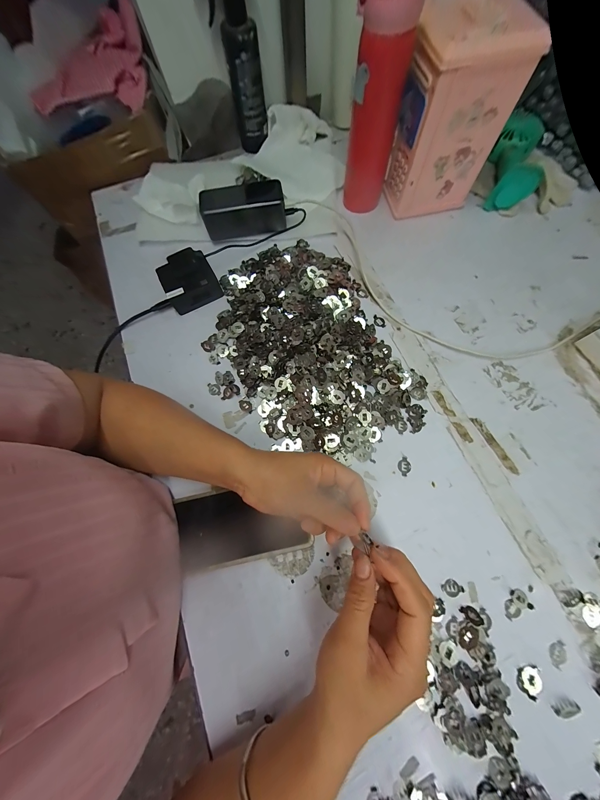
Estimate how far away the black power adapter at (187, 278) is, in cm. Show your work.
Edges: (173, 254), (201, 307)
Actual span ≈ 9.1 cm
Span in the image = √((201 - 173)² + (307 - 254)²) = 60 px
Focal length ≈ 250 px
Depth = focal length × actual span / span in the image = 250 × 9.1 / 60 = 37.9 cm
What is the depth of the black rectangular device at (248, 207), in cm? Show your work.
Edges: (201, 216), (284, 202)
Actual span ≈ 13.7 cm
Span in the image = √((284 - 201)² + (216 - 202)²) = 84 px
Depth = focal length × actual span / span in the image = 250 × 13.7 / 84 = 40.8 cm
